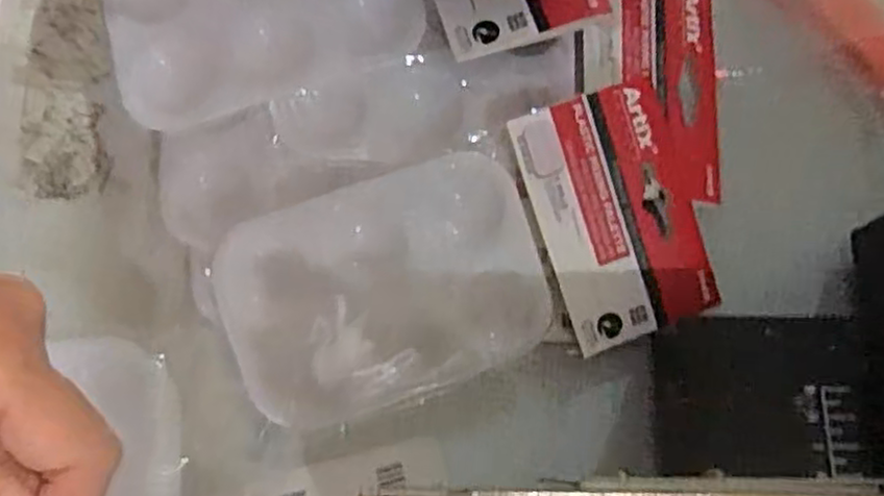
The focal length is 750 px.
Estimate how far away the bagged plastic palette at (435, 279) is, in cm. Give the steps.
Edge pixels: (234, 351), (688, 188)
True span ≈ 19.3 cm
Span in pixels = √((688 - 234)² + (351 - 188)²) = 482 px
Distance = focal length · true span / span in pixels = 750 · 19.3 / 482 = 30.0 cm
